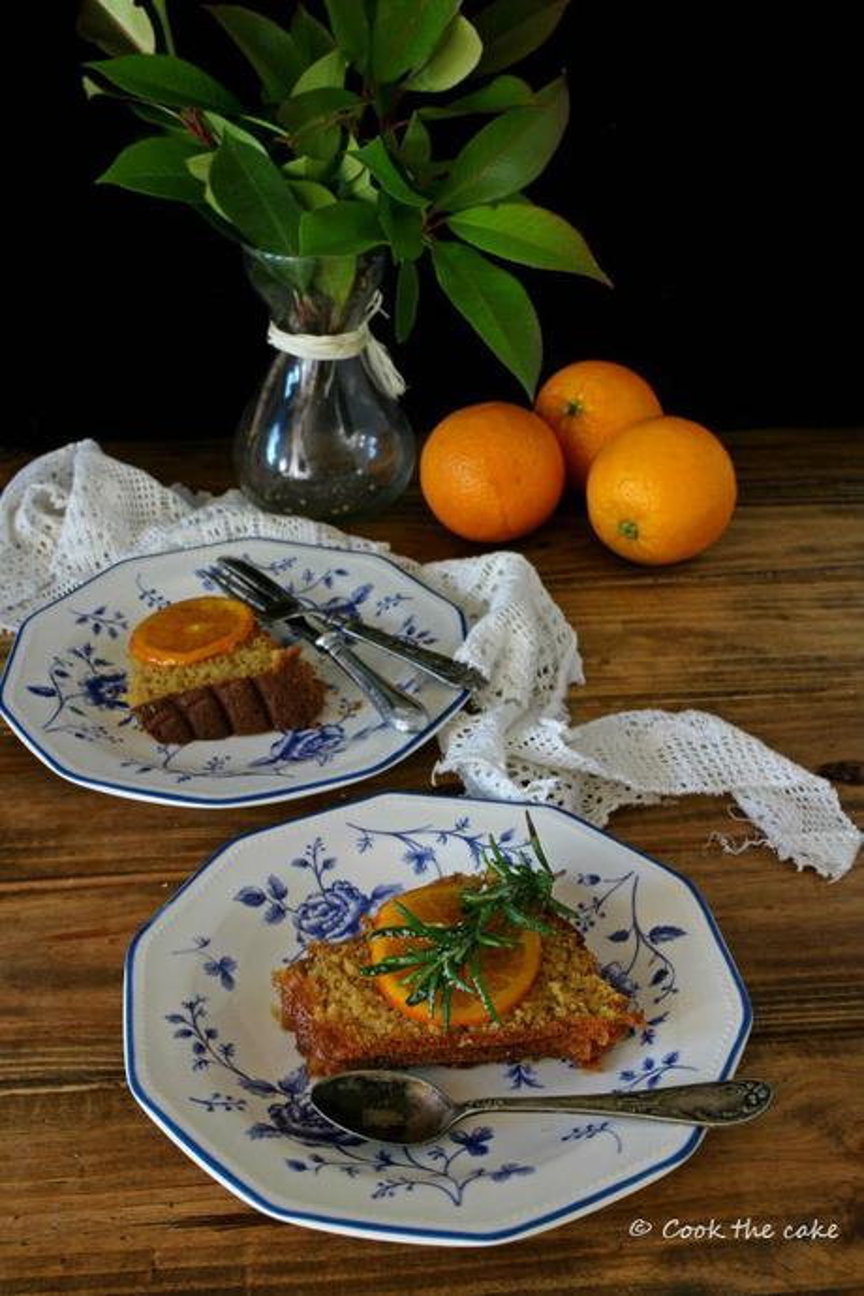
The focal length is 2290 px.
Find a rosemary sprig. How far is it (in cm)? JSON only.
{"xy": [472, 930], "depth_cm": 74.7}
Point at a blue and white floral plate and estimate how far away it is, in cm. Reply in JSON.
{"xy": [487, 1159], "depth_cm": 71.4}
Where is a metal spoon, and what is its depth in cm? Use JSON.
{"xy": [442, 1112], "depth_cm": 72.6}
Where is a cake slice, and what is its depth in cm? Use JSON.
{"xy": [404, 1041], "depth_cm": 74.1}
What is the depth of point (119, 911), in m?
0.82
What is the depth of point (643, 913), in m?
0.79
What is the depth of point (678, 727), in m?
0.91
